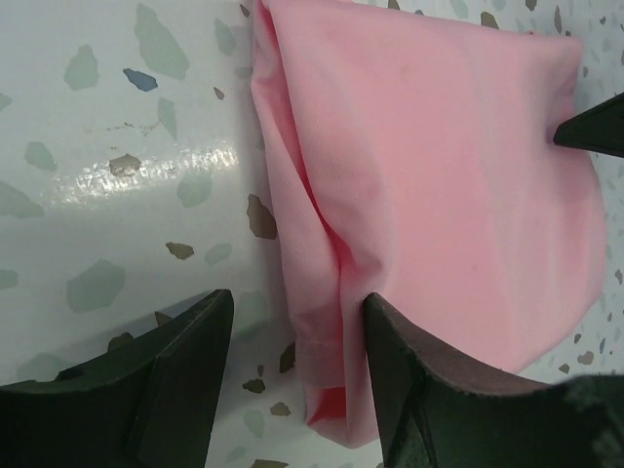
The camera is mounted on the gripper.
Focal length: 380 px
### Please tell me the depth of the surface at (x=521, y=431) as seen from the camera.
It's 0.044 metres away.

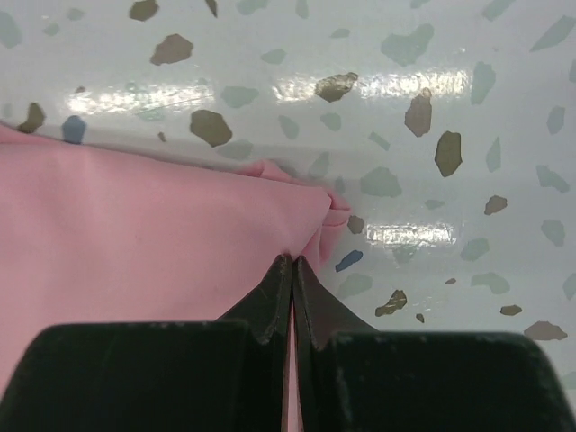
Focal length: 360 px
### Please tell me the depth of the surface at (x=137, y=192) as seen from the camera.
It's 0.161 metres away.

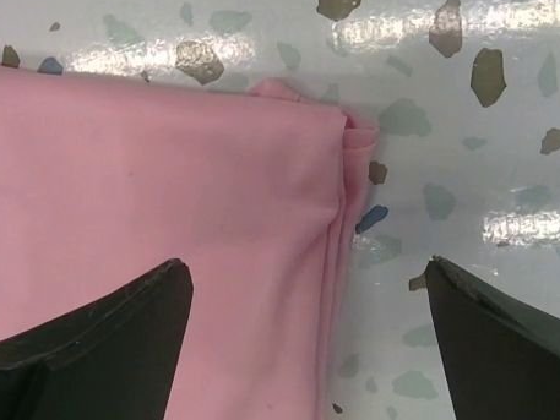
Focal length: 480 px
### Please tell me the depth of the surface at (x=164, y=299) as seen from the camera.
It's 0.125 metres away.

